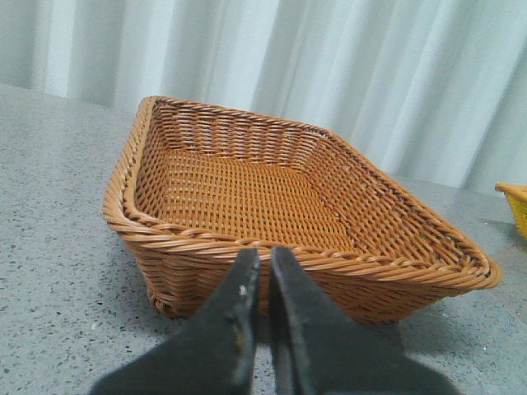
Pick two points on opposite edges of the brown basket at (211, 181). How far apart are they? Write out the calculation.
True size ≈ 23.4 cm
Opposite edges: (105, 195), (496, 265)
Apparent size = √((496 − 105)² + (265 − 195)²) = 397 px
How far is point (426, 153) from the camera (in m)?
0.752
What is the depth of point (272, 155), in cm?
51.0
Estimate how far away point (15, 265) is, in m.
0.242
